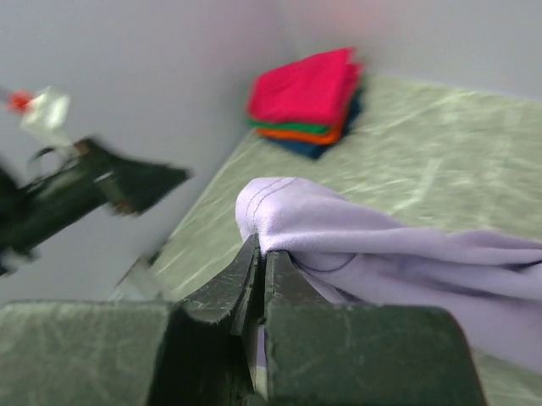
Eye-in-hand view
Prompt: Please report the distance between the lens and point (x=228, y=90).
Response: Its depth is about 0.857 m.

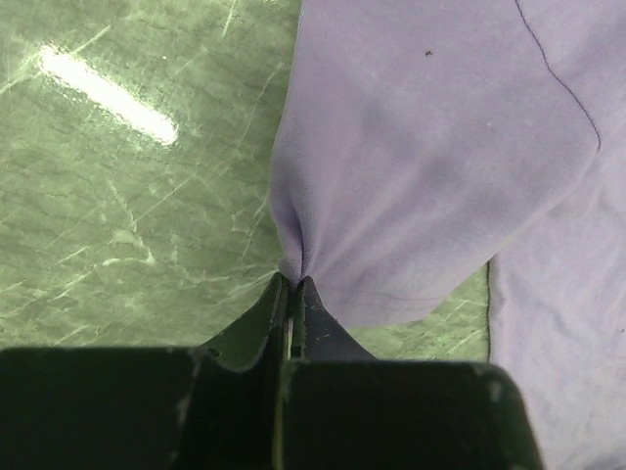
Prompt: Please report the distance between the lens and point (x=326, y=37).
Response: Its depth is about 0.156 m.

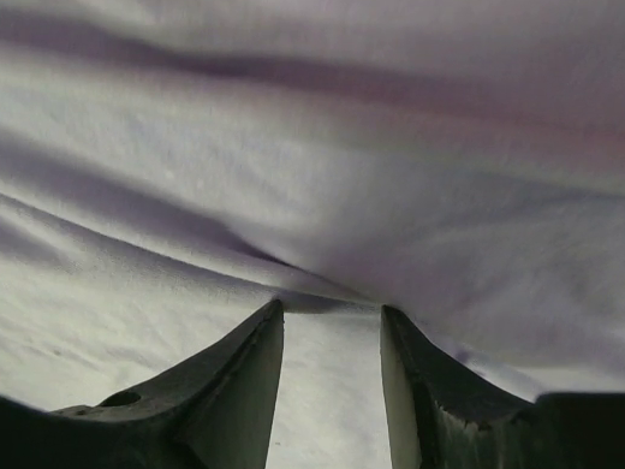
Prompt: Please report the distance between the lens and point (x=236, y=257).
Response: Its depth is about 0.143 m.

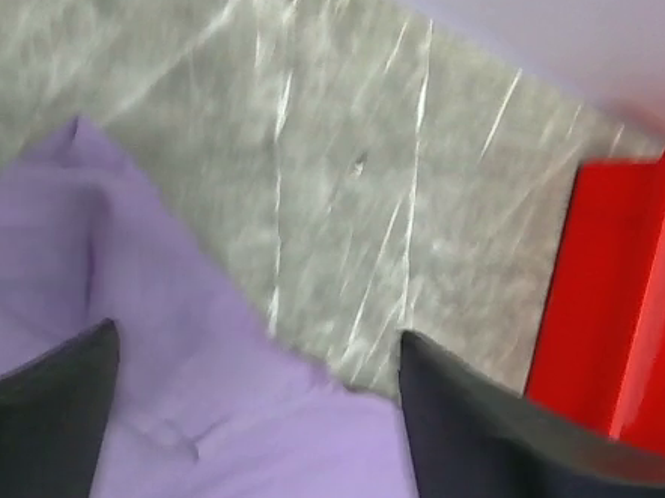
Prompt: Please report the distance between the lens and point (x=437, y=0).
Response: Its depth is about 0.342 m.

